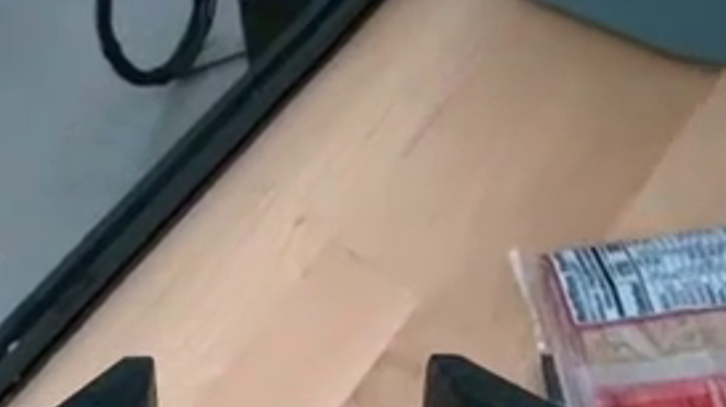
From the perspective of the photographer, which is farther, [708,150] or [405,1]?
[405,1]

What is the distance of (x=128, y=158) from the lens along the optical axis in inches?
53.85

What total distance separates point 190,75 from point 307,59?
1065mm

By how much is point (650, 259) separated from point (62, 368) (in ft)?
0.812

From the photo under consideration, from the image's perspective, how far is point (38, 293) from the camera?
1.151 feet

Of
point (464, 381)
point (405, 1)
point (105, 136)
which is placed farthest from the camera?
point (105, 136)

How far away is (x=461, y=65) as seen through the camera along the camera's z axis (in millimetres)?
441

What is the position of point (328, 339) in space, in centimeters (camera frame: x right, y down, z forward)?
(-1.6, 5.7, 36.2)

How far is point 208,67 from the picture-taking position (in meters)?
1.467

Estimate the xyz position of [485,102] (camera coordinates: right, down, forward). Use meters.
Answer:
(0.056, -0.048, 0.429)

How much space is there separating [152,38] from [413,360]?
1.220 metres

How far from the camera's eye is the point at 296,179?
0.404 m

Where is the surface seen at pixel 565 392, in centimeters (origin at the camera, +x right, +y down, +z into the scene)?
(7.6, 7.3, 34.5)

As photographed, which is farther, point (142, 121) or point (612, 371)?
point (142, 121)

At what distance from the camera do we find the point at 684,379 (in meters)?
0.344

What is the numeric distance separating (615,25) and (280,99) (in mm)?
163

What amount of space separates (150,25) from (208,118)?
114.5cm

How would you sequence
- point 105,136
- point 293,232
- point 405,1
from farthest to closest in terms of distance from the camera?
point 105,136 → point 405,1 → point 293,232

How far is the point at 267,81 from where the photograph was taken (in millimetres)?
418

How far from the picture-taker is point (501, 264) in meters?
0.383

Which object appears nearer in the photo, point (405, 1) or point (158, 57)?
point (405, 1)

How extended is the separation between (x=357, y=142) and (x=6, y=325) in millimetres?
182

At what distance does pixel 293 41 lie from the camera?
0.427 meters
